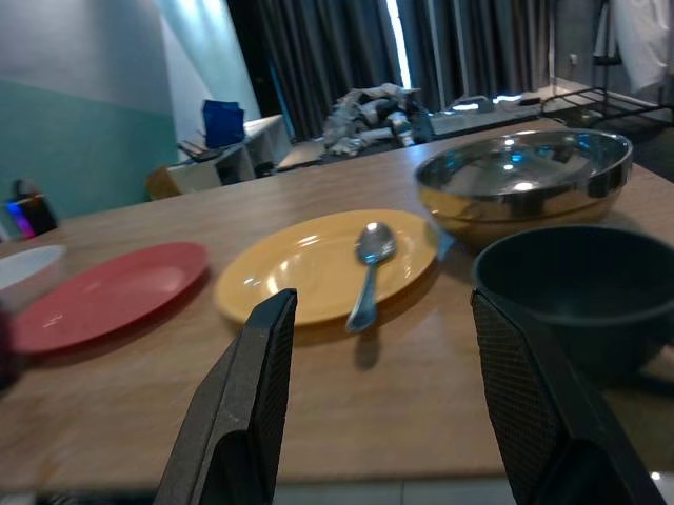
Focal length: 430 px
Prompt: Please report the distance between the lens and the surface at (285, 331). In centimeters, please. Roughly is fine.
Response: Its depth is about 9 cm.

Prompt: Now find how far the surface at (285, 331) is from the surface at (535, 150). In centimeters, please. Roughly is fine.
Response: I'd say 38 cm.

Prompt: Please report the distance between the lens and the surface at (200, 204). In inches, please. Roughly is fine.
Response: 32 in, roughly.

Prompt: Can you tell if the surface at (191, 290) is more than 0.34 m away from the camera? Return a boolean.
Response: true

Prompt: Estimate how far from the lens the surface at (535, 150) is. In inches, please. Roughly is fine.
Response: Depth: 16 in.

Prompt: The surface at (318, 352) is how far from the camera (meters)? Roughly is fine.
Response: The surface at (318, 352) sits about 0.30 m away.

